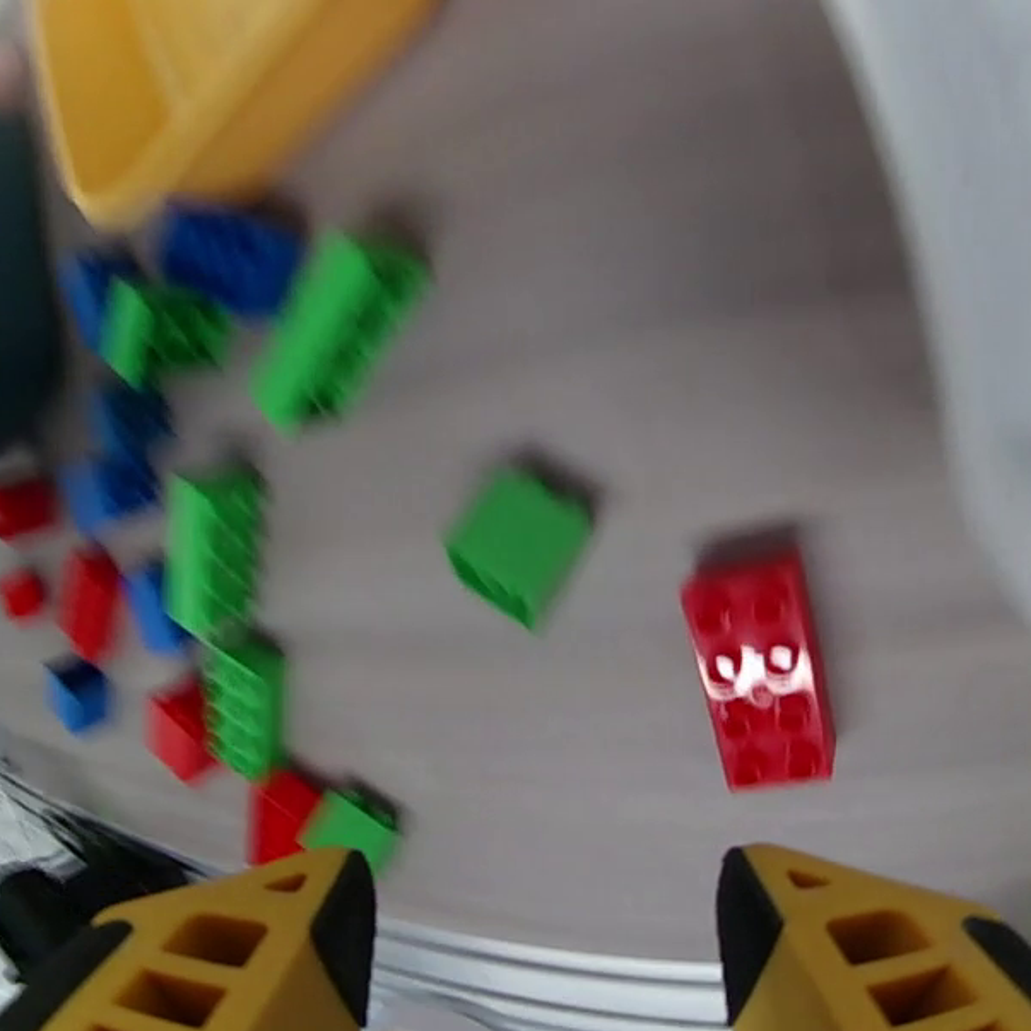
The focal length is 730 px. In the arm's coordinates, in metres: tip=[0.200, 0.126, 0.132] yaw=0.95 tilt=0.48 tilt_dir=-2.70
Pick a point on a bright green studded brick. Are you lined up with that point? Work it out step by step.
Bright green studded brick: pixel (517, 542)
Spot straight below the gripper: (730, 629)
Gap right in the image ≈ -0.059 m
Gap up in the image ≈ 0.017 m
Image right, in the arm's axes = (cos(yaw), sin(yaw)) = (cos(0.95), sin(0.95)) = (0.582, 0.813)
Image up, in the arm's axes = (-sin(yaw), cos(yaw)) = (-0.813, 0.582)
Move = gap right × image right + gap up × image up = -0.059 × (0.582, 0.813) + 0.017 × (-0.813, 0.582) = (-0.048, -0.038) m
New position = tip + move = (0.200, 0.126) + (-0.048, -0.038) = (0.152, 0.088) m
Length of the move = √((-0.048)² + (-0.038)²) = 0.061 m
Lined up (within 0.02 m)? 0.061 ≥ 0.02, so no
